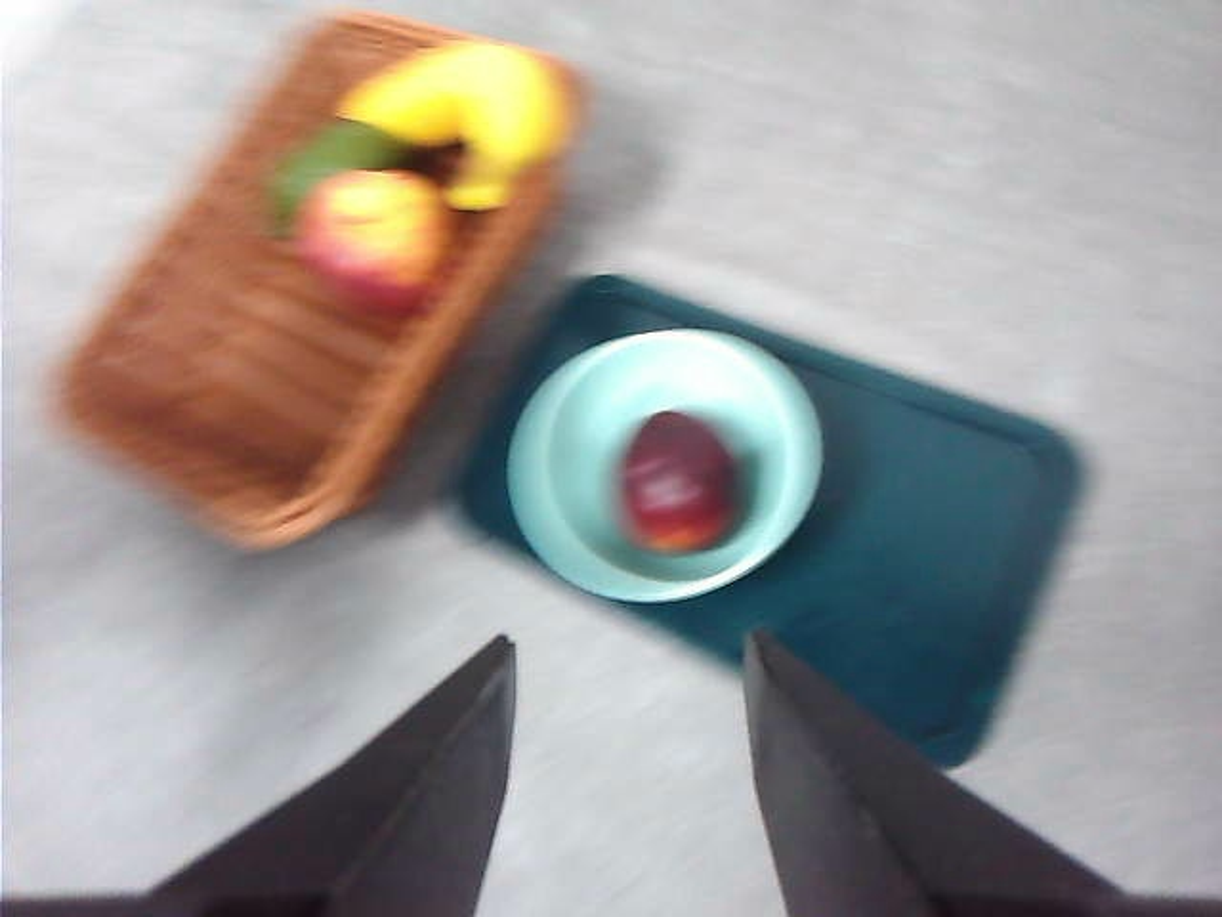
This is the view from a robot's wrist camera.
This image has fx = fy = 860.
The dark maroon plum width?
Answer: 48 mm.
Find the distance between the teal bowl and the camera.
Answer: 390 mm.
